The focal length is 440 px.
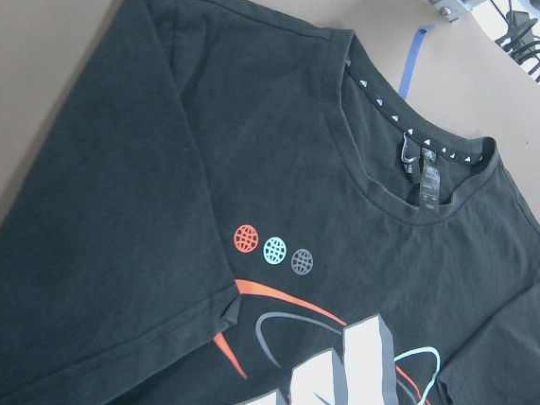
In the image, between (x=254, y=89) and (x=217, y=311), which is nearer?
(x=217, y=311)

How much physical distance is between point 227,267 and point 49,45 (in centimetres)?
15.9

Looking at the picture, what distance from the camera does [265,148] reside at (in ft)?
0.979

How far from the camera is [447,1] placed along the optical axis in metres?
0.383

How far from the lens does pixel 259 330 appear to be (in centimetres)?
28.7

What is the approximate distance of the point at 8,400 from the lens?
20.8 centimetres

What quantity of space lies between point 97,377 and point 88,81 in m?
0.157

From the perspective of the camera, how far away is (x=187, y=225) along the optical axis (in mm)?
264

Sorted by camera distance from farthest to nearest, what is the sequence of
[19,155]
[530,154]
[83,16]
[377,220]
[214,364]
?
1. [530,154]
2. [377,220]
3. [214,364]
4. [83,16]
5. [19,155]

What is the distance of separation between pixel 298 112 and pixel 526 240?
294 mm

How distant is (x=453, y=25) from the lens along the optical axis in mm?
413

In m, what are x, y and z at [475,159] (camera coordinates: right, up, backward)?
(0.194, 0.041, -0.409)

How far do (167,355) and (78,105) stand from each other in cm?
14.7

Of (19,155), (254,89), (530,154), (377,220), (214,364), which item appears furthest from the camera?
(530,154)

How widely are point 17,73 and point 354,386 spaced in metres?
0.291

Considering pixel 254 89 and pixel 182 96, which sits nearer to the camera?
pixel 182 96

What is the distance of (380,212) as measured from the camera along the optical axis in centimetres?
34.3

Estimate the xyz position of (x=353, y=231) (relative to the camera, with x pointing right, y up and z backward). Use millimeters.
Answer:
(63, -22, -330)

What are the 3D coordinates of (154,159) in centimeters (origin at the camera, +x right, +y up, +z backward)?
(-6.6, 2.5, -25.6)

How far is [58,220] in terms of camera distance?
22.7 cm

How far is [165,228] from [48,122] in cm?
8.3

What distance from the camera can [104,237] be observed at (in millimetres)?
239
